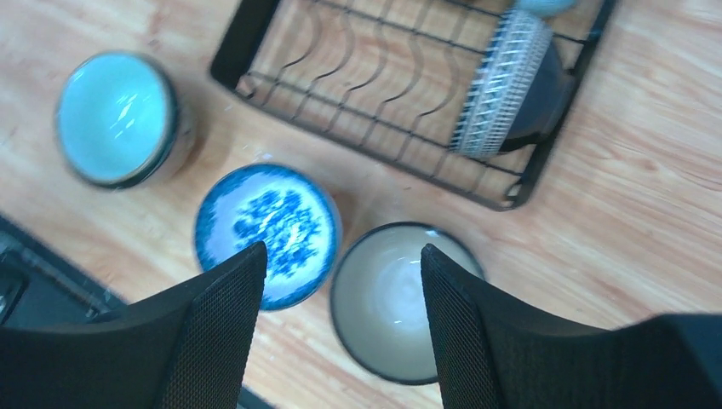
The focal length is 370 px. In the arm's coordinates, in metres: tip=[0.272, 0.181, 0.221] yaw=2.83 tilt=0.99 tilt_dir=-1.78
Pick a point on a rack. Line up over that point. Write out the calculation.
Rack: at (354, 67)
Where the gripper would land: (381, 247)
Offset right in the image ≈ -0.030 m
Offset up in the image ≈ 0.179 m
Image right, in the arm's axes = (cos(yaw), sin(yaw)) = (cos(2.83), sin(2.83)) = (-0.952, 0.307)
Image up, in the arm's axes = (-sin(yaw), cos(yaw)) = (-0.307, -0.952)
Move = offset right × image right + offset up × image up = -0.030 × (-0.952, 0.307) + 0.179 × (-0.307, -0.952) = (-0.026, -0.180) m
Goal = tip + move = (0.272, 0.181) + (-0.026, -0.180) = (0.246, 0.001) m
Length of the move = √((-0.026)² + (-0.180)²) = 0.182 m
Lined up to begin with (within 0.02 m)? 0.182 ≥ 0.02, so no
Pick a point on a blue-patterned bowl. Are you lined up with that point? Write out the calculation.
Blue-patterned bowl: at (266, 206)
Where the gripper would land: (381, 247)
Offset right in the image ≈ -0.107 m
Offset up in the image ≈ 0.037 m
Image right, in the arm's axes = (cos(yaw), sin(yaw)) = (cos(2.83), sin(2.83)) = (-0.952, 0.307)
Image up, in the arm's axes = (-sin(yaw), cos(yaw)) = (-0.307, -0.952)
Move = offset right × image right + offset up × image up = -0.107 × (-0.952, 0.307) + 0.037 × (-0.307, -0.952) = (0.091, -0.068) m
Goal = tip + move = (0.272, 0.181) + (0.091, -0.068) = (0.363, 0.113) m
Length of the move = √(0.091² + (-0.068)²) = 0.114 m
Lined up (within 0.02 m)? 0.114 ≥ 0.02, so no
